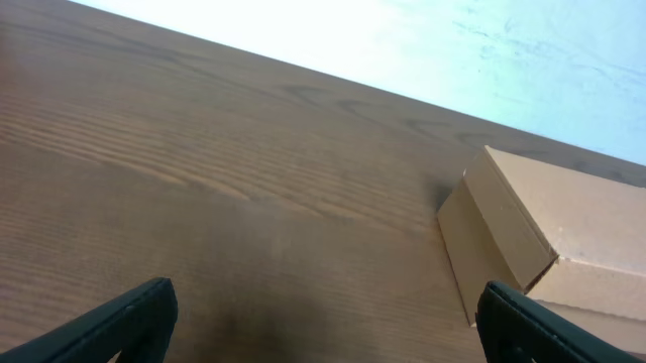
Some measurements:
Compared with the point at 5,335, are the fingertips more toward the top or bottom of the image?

top

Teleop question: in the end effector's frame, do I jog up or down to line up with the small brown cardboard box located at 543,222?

down

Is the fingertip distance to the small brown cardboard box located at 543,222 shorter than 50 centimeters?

yes

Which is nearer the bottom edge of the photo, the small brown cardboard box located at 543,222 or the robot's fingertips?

the robot's fingertips

